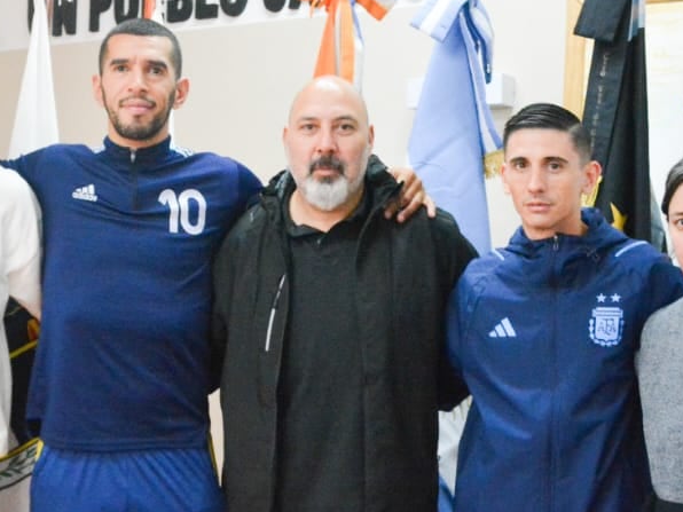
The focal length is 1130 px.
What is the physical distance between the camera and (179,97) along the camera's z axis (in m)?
2.50

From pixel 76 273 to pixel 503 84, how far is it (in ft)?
5.53

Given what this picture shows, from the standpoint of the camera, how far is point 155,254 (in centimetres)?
235

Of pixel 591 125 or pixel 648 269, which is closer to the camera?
pixel 648 269

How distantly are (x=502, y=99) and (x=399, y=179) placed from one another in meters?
1.31

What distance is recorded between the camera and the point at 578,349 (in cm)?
208

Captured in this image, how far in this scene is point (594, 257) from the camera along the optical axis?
7.02 ft

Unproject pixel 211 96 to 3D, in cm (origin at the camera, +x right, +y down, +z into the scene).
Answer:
(-48, -58, 412)

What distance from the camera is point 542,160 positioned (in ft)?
7.00

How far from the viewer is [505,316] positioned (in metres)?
2.15

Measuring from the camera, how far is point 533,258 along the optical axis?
2158mm

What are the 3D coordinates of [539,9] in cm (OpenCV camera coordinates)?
(60, -76, 359)

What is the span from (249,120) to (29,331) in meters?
1.54

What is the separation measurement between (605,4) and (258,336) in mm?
1174

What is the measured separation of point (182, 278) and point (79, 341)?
0.25 metres

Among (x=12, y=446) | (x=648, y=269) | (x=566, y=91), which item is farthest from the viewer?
(x=566, y=91)

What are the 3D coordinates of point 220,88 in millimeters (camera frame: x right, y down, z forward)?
(-442, -610, 4108)

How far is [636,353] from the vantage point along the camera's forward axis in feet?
6.88

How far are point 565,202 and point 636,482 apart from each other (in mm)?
523

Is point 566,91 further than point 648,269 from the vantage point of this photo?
Yes

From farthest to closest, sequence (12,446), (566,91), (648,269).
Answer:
(566,91) > (12,446) > (648,269)

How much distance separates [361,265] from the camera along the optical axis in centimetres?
225
